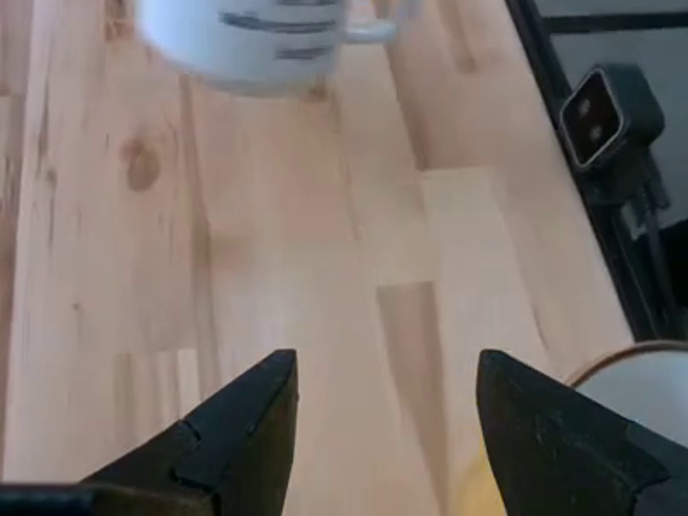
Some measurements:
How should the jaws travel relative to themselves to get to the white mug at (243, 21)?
52 mm left, 77 mm up and 154 mm forward, gripper frame.
